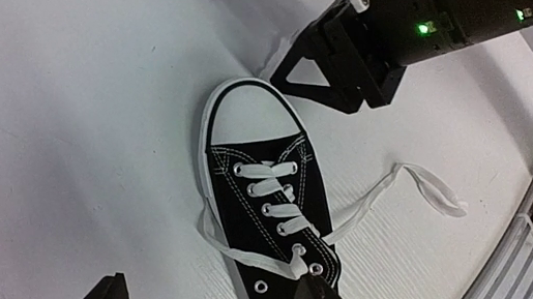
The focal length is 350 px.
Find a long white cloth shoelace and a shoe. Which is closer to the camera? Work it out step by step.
Long white cloth shoelace: pixel (443, 199), depth ≈ 29.1 cm
Shoe: pixel (263, 188), depth ≈ 22.8 cm
Depths: 22.8 < 29.1
Closer to the camera: shoe
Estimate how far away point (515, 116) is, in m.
0.340
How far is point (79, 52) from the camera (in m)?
0.294
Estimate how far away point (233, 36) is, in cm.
31.7
